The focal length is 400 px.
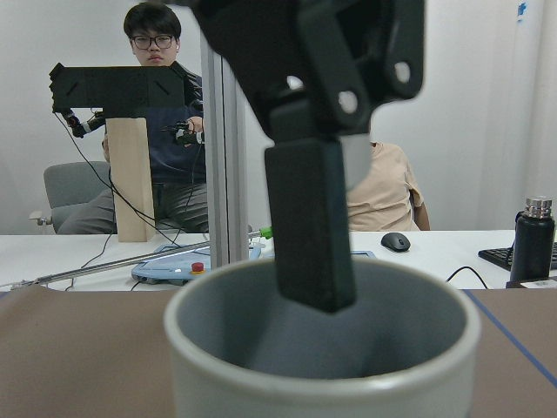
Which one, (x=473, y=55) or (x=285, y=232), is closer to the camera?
(x=285, y=232)

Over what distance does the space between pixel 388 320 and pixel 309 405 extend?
75 mm

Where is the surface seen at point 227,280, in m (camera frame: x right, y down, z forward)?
(-0.017, 0.024, 0.134)

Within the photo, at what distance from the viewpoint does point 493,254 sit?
3.634 feet

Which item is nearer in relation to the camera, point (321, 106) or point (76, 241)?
point (321, 106)

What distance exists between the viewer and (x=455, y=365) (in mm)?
94

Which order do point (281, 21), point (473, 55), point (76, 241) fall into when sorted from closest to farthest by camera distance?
point (281, 21), point (76, 241), point (473, 55)

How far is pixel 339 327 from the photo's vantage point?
0.151m

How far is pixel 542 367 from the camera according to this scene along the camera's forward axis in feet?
1.571

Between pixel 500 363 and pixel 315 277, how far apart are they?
0.470m

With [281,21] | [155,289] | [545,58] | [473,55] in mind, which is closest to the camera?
[281,21]

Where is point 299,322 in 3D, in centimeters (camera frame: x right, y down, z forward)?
(0.7, 4.2, 14.8)

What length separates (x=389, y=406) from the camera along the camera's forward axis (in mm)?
84

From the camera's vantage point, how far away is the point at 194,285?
0.123m

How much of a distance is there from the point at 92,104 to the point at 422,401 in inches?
51.84

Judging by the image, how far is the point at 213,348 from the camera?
0.127 m

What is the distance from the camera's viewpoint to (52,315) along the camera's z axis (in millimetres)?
615

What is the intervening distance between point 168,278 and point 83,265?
0.319 meters

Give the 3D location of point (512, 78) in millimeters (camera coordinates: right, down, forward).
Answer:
(1294, -717, 2233)

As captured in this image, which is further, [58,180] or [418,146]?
[418,146]

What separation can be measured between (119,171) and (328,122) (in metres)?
1.239

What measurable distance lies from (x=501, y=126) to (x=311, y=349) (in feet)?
8.561

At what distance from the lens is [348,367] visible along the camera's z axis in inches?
5.97
